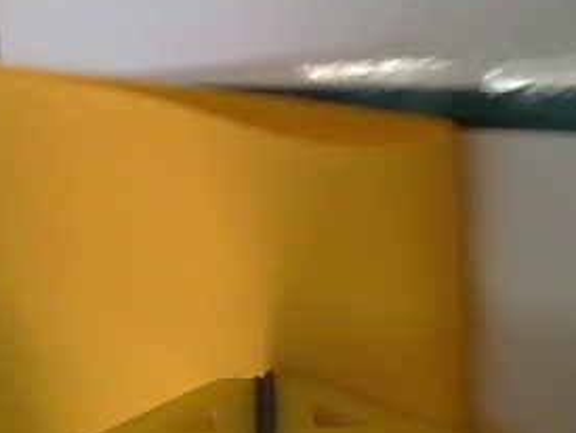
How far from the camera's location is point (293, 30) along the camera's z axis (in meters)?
0.09

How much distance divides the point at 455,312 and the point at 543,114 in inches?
0.81

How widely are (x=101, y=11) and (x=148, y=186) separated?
0.078 feet

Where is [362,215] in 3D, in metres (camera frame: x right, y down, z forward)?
(0.007, 0.000, 0.081)

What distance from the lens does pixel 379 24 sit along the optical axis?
0.08m

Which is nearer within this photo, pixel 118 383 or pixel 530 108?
pixel 530 108

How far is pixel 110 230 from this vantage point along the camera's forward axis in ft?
0.36

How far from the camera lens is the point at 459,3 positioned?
0.07 metres

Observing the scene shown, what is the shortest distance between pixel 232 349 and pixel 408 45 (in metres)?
0.04

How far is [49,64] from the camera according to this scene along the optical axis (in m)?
0.11

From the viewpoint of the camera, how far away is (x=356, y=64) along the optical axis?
82mm

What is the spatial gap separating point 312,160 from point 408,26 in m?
0.02

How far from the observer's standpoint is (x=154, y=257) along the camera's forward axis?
0.341ft

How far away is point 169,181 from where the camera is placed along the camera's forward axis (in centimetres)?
9.9

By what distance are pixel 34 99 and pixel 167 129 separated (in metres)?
0.03

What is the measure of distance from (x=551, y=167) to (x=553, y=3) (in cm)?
1.4

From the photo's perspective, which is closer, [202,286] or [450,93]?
[450,93]

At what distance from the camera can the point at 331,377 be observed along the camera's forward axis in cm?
8.9

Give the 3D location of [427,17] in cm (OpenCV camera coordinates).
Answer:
(1.3, -1.8, 7.6)

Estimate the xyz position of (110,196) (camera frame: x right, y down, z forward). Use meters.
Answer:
(-0.023, -0.003, 0.108)
